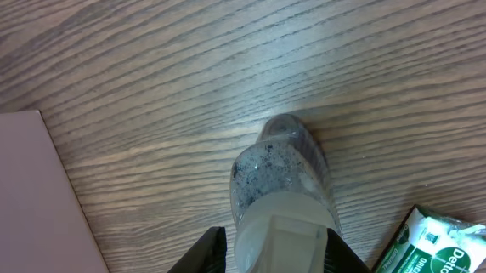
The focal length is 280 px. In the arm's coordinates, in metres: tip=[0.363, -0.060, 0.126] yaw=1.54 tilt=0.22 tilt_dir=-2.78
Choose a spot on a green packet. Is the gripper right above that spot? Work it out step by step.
Green packet: at (438, 249)
Going straight down, the gripper lands at: (284, 148)
Gap right in the picture ≈ 0.118 m
Gap up in the picture ≈ -0.065 m
Picture right, in the arm's axes = (cos(yaw), sin(yaw)) = (cos(1.54), sin(1.54)) = (0.031, 1.000)
Picture up, in the arm's axes = (-sin(yaw), cos(yaw)) = (-1.000, 0.031)
Move = gap right * picture right + gap up * picture up = 0.118 * (0.031, 1.000) + (-0.065) * (-1.000, 0.031) = (0.069, 0.116) m
Goal = tip + move = (0.363, -0.060) + (0.069, 0.116) = (0.432, 0.056) m
Length of the move = sqrt(0.069^2 + 0.116^2) = 0.135 m
Lined up (within 0.02 m)? 0.135 >= 0.02, so no
